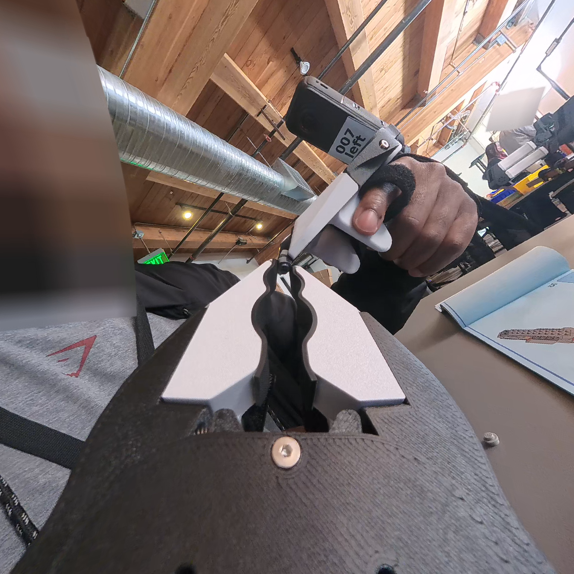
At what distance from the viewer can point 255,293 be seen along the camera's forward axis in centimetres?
10.5

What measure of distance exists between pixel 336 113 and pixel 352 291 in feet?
0.64

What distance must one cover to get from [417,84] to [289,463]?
6.69 meters

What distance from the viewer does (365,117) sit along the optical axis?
213mm

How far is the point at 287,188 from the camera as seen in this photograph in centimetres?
332.5

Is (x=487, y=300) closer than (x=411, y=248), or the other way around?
(x=411, y=248)

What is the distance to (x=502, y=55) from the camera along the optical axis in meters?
4.38

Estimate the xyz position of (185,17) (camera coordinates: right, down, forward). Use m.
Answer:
(-0.637, -1.690, 1.512)

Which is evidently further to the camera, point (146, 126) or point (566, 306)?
point (146, 126)

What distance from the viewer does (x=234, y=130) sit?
10.413ft

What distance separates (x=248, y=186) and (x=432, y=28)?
3.57 metres

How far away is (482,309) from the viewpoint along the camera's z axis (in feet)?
0.98

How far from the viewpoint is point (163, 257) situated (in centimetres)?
322.4

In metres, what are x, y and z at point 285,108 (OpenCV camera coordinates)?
(-0.015, -2.487, 3.359)

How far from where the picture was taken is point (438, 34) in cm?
338.6

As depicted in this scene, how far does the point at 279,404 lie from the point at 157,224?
445.0 centimetres
